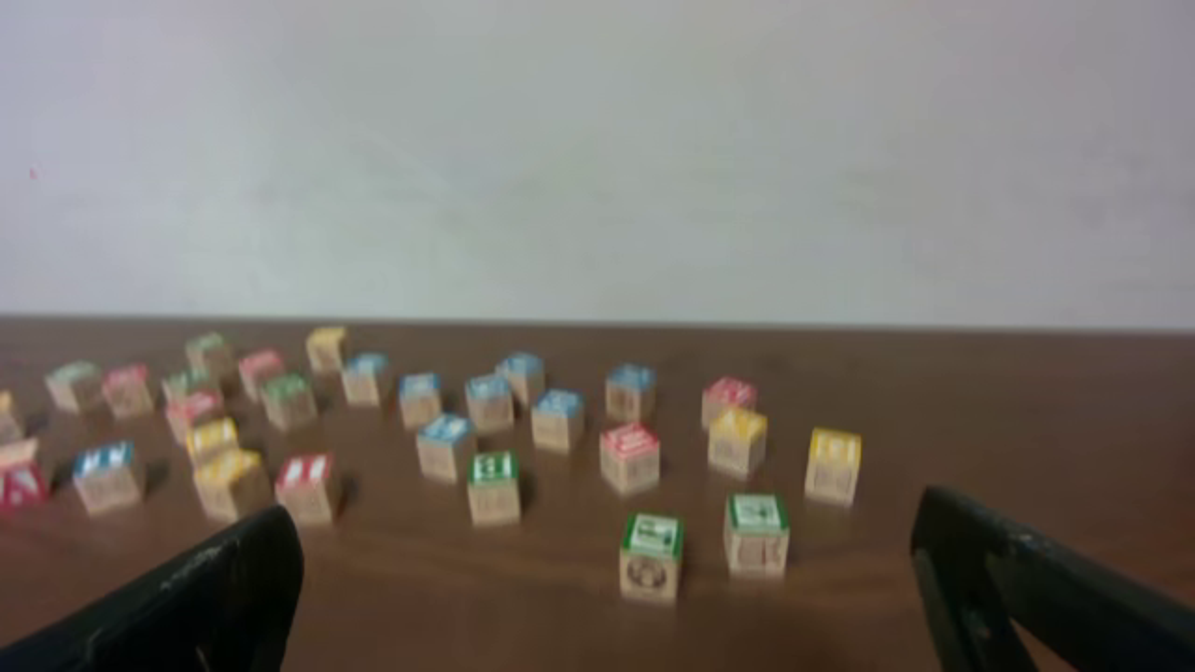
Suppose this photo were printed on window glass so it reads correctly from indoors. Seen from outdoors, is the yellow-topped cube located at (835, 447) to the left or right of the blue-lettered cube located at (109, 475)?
left
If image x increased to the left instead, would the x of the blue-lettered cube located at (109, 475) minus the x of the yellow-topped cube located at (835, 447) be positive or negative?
positive
